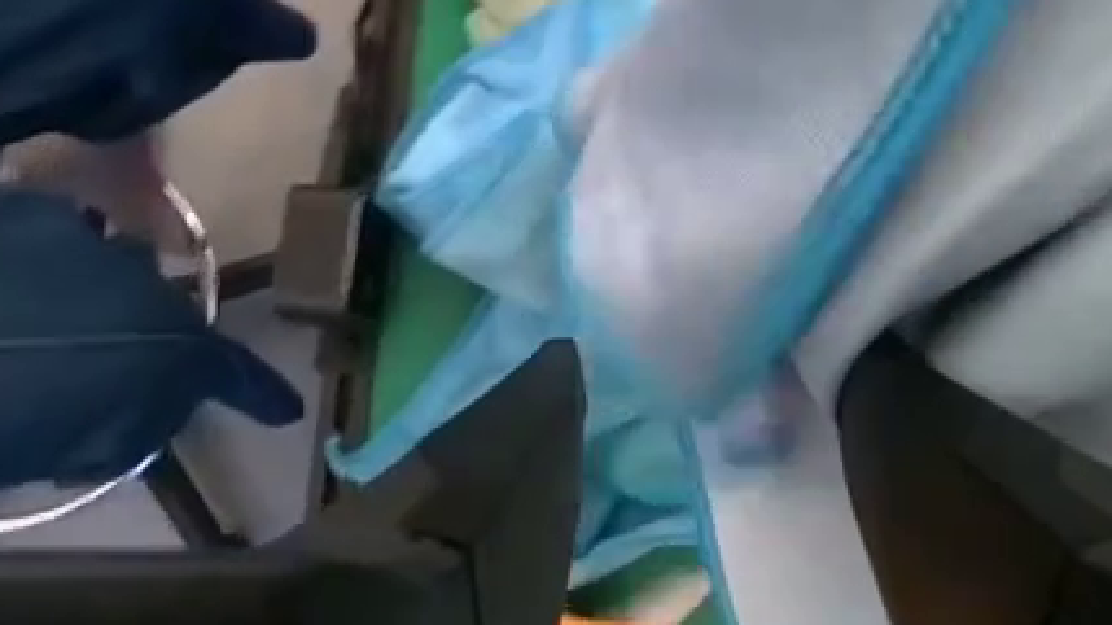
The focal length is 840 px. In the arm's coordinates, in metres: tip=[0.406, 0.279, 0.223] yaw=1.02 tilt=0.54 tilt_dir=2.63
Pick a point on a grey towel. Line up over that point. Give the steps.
Grey towel: pixel (1051, 115)
Where the gripper would land: (713, 386)
Error right in the image ~ 0.031 m
Error up in the image ~ 0.025 m
Image right, in the arm's axes = (cos(yaw), sin(yaw)) = (cos(1.02), sin(1.02)) = (0.523, 0.852)
Image up, in the arm's axes = (-sin(yaw), cos(yaw)) = (-0.852, 0.523)
Move = error right * image right + error up * image up = 0.031 * (0.523, 0.852) + 0.025 * (-0.852, 0.523) = (-0.005, 0.039) m
Target = tip + move = (0.406, 0.279) + (-0.005, 0.039) = (0.401, 0.318) m
Distance to move = sqrt((-0.005)**2 + 0.039**2) = 0.039 m
Lined up already (within 0.02 m)? 0.039 >= 0.02, so no
